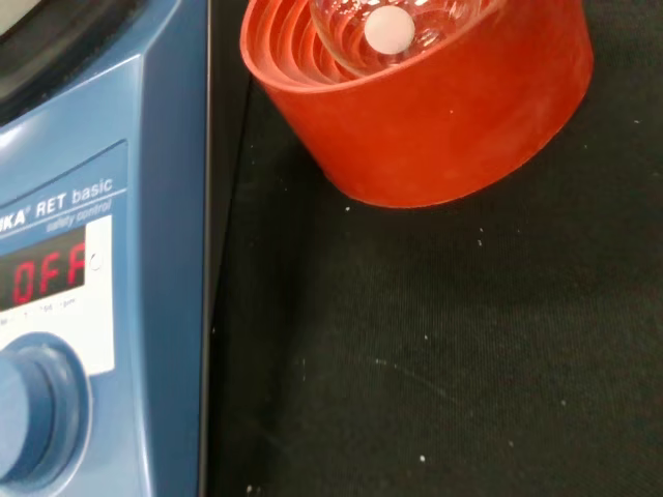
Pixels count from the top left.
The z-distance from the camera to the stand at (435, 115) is 15.8 centimeters.
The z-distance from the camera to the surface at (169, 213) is 16.9 centimeters.
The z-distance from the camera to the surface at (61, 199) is 17.3 centimeters.
